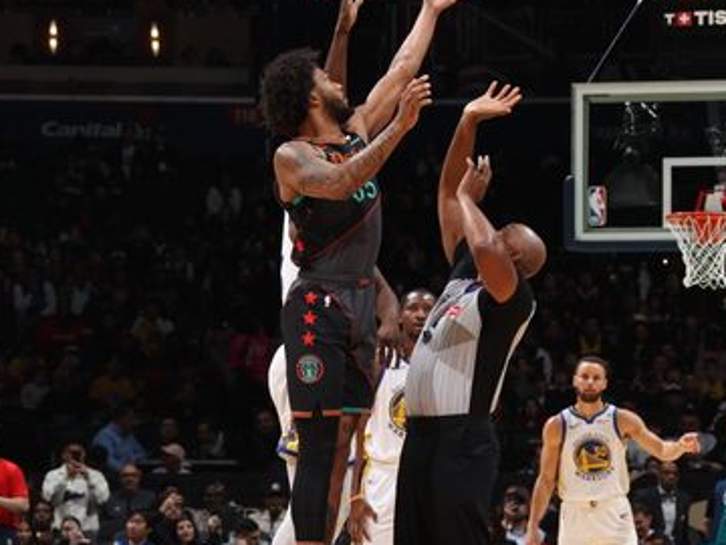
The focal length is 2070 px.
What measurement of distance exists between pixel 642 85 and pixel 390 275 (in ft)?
33.2

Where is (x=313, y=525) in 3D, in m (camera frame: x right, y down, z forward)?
(-0.20, 1.04, 8.50)

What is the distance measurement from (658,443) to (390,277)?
40.8 ft

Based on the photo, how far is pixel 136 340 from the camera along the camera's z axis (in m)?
24.2

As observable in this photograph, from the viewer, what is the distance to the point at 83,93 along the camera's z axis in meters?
26.7

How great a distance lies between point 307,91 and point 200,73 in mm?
18315

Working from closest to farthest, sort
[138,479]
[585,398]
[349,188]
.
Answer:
[349,188] → [585,398] → [138,479]

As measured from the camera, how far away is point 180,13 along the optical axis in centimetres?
2679

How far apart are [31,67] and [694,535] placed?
12.6 m

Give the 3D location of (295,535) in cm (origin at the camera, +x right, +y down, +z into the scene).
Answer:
(-28, 110, 862)

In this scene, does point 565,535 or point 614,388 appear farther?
point 614,388

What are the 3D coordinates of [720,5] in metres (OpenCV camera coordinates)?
(2.72, -2.03, 15.85)

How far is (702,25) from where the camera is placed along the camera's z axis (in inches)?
625

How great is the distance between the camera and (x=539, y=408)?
841 inches

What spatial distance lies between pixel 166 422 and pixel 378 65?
23.6 feet

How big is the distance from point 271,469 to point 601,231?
6949 millimetres

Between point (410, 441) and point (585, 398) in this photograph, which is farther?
point (585, 398)

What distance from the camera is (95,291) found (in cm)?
2512

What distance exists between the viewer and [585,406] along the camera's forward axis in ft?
44.0

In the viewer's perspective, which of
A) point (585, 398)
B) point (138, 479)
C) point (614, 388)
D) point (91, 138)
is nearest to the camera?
point (585, 398)

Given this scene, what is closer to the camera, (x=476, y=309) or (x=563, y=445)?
(x=476, y=309)

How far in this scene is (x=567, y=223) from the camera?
15.7 metres

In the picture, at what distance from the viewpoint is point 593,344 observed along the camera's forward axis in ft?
76.8
